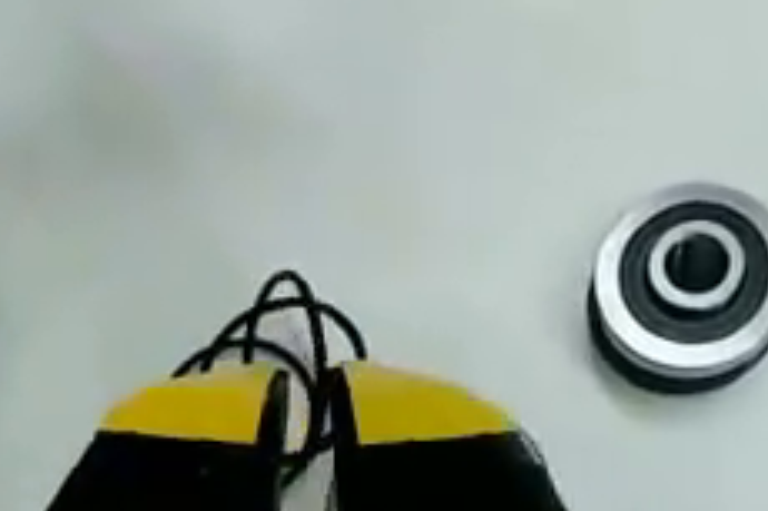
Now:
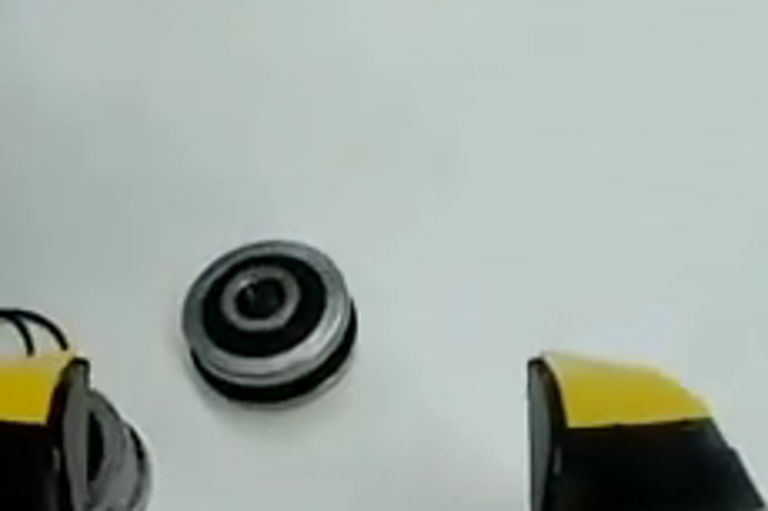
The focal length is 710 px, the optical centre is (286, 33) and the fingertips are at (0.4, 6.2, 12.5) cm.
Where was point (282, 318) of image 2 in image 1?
[725, 291]
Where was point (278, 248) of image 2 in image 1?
[699, 196]
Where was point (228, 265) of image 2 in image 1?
[656, 221]
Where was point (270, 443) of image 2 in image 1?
[682, 439]
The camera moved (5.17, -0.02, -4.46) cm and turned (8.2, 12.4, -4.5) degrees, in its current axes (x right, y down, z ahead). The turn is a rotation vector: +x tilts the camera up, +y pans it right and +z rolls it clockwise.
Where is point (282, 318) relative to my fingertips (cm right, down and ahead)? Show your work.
In image 1: (725, 291)
Lens distortion: too large to triangulate
Depth by eye ≈ 15.6 cm
Right of the camera ≈ -0.1 cm
Down from the camera ≈ 6.7 cm
Offset = (right, down, depth) - fingertips = (-0.1, 6.7, 15.6) - (0.4, 6.2, 12.5) = (-0.5, 0.5, 3.1) cm
Between the fingers? no
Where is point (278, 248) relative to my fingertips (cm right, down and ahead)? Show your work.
In image 1: (699, 196)
Lens distortion: too large to triangulate
Depth by eye ≈ 17.5 cm
Right of the camera ≈ -0.2 cm
Down from the camera ≈ 5.5 cm
Offset = (right, down, depth) - fingertips = (-0.2, 5.5, 17.5) - (0.4, 6.2, 12.5) = (-0.6, -0.7, 5.0) cm
Between the fingers? no
